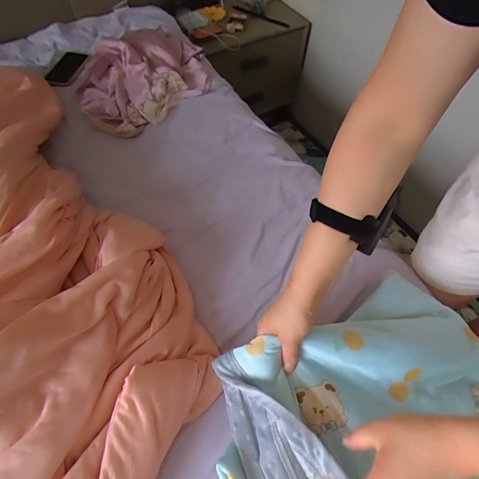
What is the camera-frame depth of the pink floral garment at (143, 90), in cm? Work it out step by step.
Opposite edges: (78, 83), (211, 83)
Real span across the line of sight ≈ 34.9 cm
Span in pixels = 211 − 78 = 133 px
Focal length ≈ 330 px
Depth = focal length × real span ÷ span in pixels = 330 × 34.9 ÷ 133 = 86.6 cm
